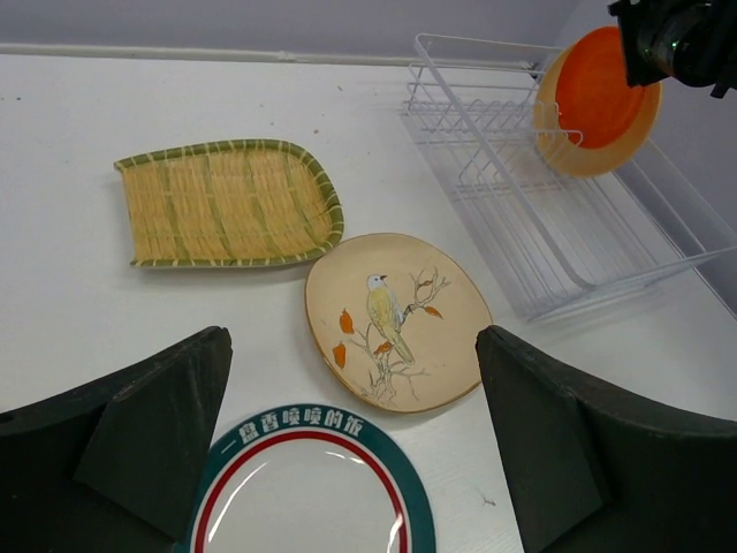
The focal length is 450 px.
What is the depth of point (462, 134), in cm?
69.6
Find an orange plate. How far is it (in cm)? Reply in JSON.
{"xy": [597, 104], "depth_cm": 61.6}
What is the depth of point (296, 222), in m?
0.485
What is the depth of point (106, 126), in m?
0.488
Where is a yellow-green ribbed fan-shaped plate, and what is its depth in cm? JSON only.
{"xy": [228, 202], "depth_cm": 47.4}
